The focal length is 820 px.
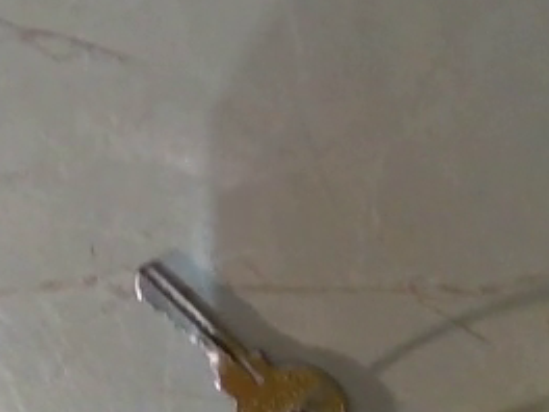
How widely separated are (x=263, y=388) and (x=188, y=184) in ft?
0.093

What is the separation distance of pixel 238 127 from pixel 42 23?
2.7cm

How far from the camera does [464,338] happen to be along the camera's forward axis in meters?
0.095

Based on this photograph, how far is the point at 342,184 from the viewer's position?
0.094m

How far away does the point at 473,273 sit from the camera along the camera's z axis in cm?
9.2

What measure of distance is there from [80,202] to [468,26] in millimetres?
53

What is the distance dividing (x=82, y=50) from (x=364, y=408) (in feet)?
0.185

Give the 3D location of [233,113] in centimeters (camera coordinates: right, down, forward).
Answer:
(-0.5, -1.0, 9.5)

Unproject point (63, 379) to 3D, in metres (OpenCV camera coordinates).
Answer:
(-0.032, 0.026, 0.118)

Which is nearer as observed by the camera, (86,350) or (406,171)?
(406,171)

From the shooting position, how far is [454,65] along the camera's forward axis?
0.086 metres

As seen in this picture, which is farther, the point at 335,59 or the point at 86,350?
the point at 86,350

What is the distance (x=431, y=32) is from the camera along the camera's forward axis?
8.6 cm

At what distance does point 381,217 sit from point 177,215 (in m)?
0.026

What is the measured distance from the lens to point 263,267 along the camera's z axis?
0.101 m

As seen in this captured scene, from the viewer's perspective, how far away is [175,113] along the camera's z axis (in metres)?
0.098

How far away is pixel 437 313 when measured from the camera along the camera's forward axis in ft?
0.313

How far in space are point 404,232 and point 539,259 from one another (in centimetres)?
1.5

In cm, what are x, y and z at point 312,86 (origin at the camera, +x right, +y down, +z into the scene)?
(0.4, -1.3, 9.1)

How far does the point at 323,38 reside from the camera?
0.293ft
